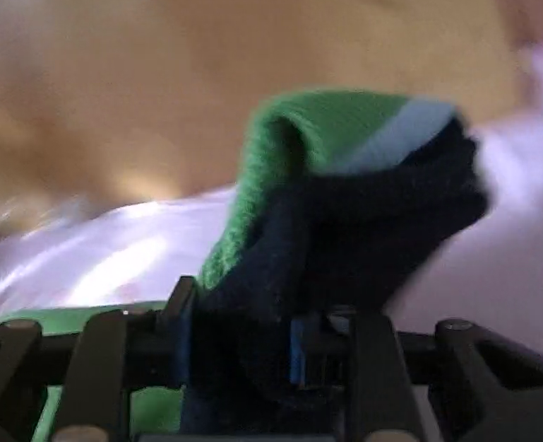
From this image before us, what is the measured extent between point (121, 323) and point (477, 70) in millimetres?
409

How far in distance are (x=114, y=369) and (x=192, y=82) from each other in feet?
1.456

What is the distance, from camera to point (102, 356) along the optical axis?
7.9cm

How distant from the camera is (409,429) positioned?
6.2cm

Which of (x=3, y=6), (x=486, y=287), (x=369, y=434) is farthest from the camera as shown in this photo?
(x=3, y=6)

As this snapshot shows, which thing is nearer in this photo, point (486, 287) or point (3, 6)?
point (486, 287)

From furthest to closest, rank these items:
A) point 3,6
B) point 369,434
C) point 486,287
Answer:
1. point 3,6
2. point 486,287
3. point 369,434

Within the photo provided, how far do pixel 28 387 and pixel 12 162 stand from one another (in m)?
0.587

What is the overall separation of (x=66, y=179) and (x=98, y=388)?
0.559 meters

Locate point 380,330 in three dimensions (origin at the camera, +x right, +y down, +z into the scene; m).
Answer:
(0.020, 0.020, 0.092)

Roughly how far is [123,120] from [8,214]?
234 millimetres

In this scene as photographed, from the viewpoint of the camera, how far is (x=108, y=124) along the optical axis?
0.530 meters

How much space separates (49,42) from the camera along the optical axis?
489 mm

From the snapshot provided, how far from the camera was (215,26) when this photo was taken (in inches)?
17.75

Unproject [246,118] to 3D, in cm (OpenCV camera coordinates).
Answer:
(-2.4, -9.8, 49.6)

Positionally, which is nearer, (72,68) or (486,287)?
(486,287)

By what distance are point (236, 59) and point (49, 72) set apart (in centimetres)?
21.1

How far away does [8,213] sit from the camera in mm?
623

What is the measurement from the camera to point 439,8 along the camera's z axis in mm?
395

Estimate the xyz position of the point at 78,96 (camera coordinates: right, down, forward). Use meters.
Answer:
(-0.206, -0.131, 0.519)

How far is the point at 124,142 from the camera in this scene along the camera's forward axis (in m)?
0.540

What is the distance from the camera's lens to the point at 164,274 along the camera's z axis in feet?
1.528

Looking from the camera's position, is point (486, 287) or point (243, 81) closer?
point (486, 287)
